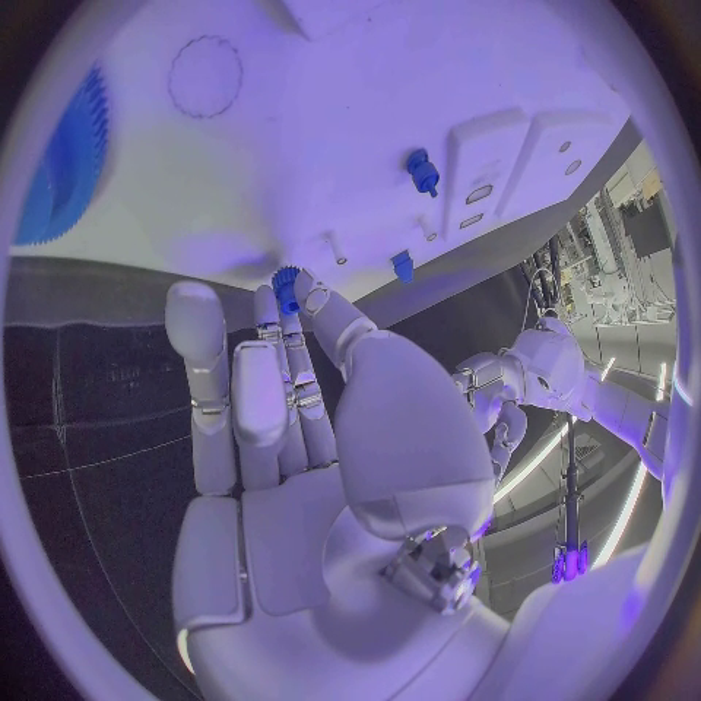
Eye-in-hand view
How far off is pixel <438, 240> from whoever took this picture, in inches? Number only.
7.1
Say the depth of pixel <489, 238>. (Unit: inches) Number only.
8.4
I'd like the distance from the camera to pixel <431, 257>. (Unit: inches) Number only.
8.8
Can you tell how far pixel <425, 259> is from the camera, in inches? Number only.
8.8
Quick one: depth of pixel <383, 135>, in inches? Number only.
2.7
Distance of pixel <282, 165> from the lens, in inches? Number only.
2.7
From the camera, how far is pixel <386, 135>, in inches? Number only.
2.7
